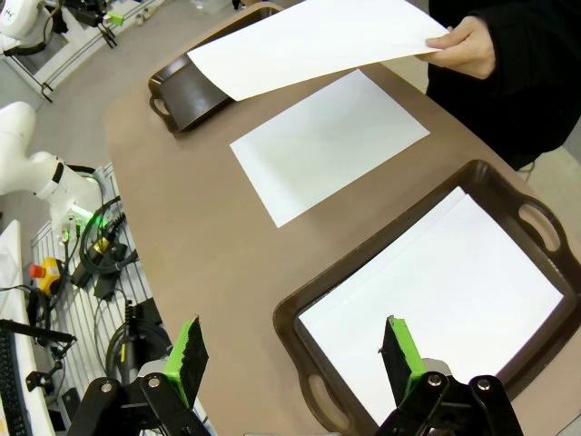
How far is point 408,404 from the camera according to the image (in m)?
0.077

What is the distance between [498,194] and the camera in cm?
39.0

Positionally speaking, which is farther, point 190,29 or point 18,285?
point 190,29

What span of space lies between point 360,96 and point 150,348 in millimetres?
642

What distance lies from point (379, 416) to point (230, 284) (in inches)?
11.14

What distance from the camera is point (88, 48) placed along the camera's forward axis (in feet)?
9.532

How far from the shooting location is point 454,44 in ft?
0.958

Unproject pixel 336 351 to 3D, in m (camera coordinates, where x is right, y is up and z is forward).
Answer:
(0.067, -0.155, 0.395)

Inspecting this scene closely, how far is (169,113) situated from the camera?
710 mm

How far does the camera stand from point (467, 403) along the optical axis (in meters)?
0.079

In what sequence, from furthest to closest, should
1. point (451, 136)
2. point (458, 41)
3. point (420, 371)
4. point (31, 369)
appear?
point (31, 369) > point (451, 136) > point (458, 41) > point (420, 371)

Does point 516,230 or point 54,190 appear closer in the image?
point 516,230

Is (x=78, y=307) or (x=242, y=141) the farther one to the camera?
(x=78, y=307)

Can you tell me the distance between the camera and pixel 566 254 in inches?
12.54

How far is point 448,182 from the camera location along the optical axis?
41.6cm

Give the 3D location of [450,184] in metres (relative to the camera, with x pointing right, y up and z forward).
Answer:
(0.231, 0.061, 0.414)

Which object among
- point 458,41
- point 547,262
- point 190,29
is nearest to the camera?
point 458,41

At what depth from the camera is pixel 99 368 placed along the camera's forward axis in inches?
25.78

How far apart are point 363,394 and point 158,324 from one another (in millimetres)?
471

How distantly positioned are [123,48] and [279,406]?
3465 mm

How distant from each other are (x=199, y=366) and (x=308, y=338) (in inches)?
12.03

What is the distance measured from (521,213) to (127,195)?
28.08 inches

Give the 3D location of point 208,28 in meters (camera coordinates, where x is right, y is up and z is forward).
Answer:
(-0.597, 1.593, 2.256)
